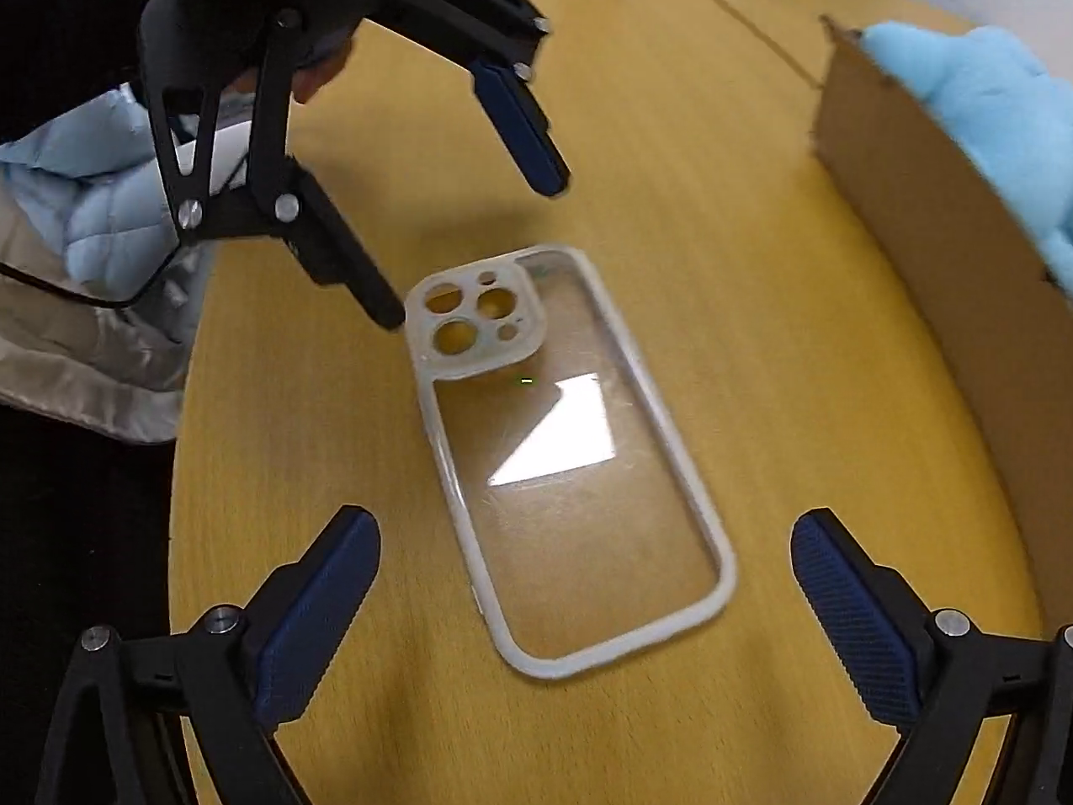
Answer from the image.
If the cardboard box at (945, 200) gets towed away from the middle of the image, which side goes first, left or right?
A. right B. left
A

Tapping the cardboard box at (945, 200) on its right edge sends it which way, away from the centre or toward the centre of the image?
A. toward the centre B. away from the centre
A

